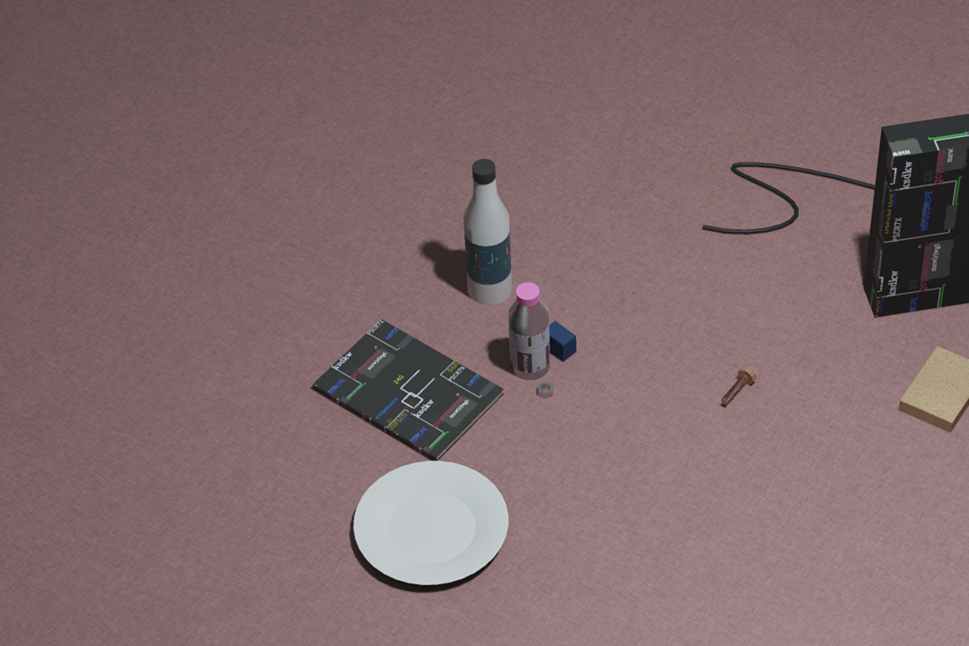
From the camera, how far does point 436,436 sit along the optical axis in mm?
3185

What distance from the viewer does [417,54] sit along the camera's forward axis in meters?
3.688

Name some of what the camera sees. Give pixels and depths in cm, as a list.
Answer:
- bottle (487,239): 325.3 cm
- book (408,389): 323.9 cm

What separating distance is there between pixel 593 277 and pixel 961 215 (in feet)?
1.655

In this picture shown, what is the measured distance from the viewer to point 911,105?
11.736 feet

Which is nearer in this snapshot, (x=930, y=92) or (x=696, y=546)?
(x=696, y=546)

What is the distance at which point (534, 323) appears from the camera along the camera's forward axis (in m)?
3.181

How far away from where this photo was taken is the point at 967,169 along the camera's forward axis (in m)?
3.125

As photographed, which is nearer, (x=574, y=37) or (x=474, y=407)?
(x=474, y=407)

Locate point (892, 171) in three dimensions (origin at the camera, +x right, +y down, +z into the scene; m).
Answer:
(0.508, -0.189, 3.105)

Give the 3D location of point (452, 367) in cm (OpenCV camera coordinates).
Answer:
(-4.2, 5.8, 326.3)

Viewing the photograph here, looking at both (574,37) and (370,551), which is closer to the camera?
(370,551)

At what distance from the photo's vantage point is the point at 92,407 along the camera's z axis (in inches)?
128.10

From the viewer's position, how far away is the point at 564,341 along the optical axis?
10.678ft

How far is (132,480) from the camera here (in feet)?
10.399

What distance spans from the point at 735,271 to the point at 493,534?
0.553 meters

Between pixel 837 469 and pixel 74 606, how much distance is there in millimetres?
964

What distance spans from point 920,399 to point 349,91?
982mm
